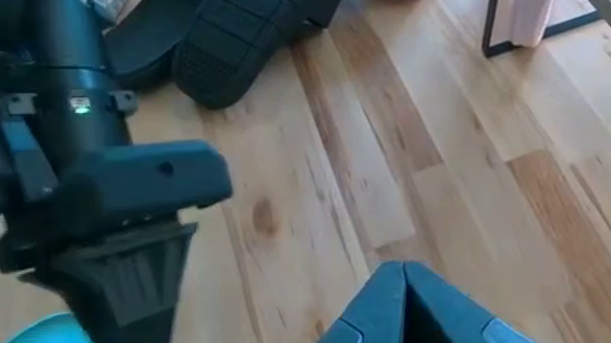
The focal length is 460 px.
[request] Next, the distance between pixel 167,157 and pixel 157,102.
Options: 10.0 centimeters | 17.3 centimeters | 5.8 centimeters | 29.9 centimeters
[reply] 29.9 centimeters
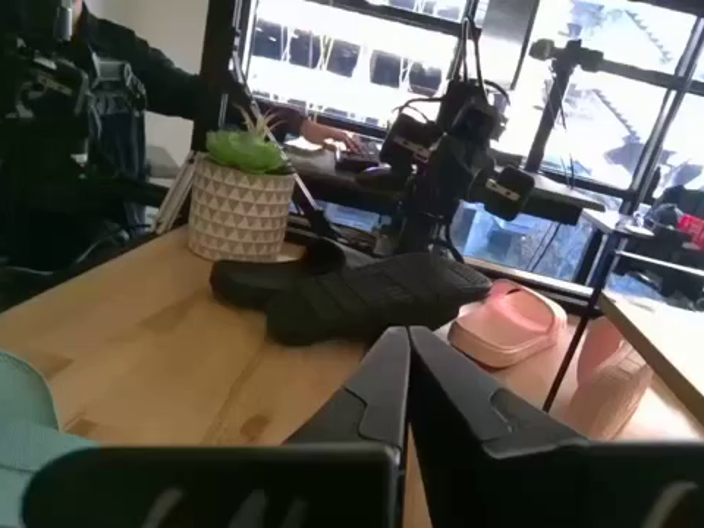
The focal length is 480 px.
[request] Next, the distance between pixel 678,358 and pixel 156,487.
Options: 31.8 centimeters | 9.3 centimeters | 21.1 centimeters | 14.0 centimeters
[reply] 31.8 centimeters
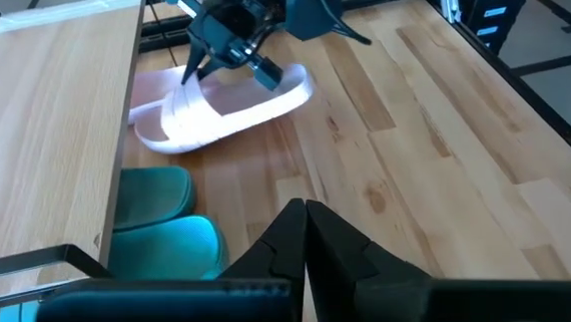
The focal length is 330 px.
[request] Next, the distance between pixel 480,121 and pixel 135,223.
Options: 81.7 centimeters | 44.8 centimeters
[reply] 44.8 centimeters
